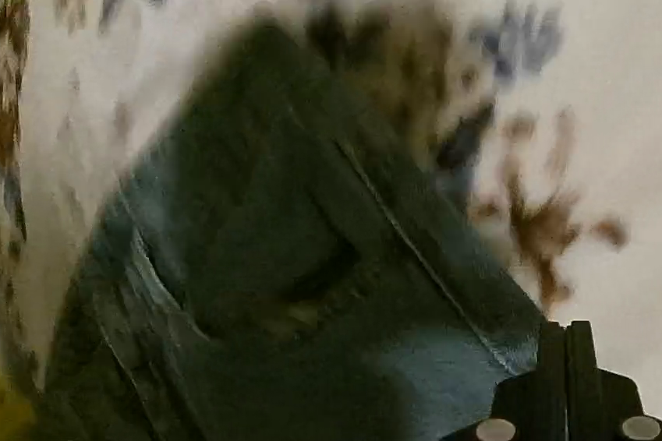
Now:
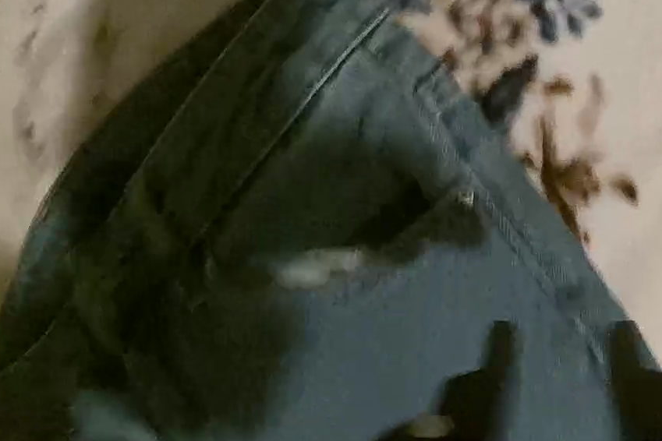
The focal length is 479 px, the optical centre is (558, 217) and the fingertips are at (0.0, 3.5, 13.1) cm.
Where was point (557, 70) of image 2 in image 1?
[516, 110]
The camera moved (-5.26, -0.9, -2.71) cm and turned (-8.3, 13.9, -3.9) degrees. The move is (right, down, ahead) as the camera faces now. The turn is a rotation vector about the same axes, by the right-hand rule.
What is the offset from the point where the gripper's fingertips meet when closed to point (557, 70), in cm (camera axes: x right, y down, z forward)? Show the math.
Same point in image 1: (516, 110)
Lens distortion: small
Without the rotation = (516, 110) rotated by (8.3, -13.9, 3.9) degrees = (400, 19)
Parallax in x = 400 - 557 = -157 px
Pixels from centre = 400 - 558 = -158 px
Depth = (focal length * move right - pixels from centre * move ahead) / parallax = (479 * (-5.26) - (-158) * (-2.71)) / (-157) = (-2519.54 - 428.18) / (-157) = -2947.72 / (-157) = 18.8 cm
Right of the camera ≈ -0.1 cm
Down from the camera ≈ -6.0 cm
From the fingertips = (right, down, depth) - fingertips = (-0.1, -6.0, 18.8) - (0.0, 3.5, 13.1) = (-0.1, -9.5, 5.7) cm
Between the fingers? no
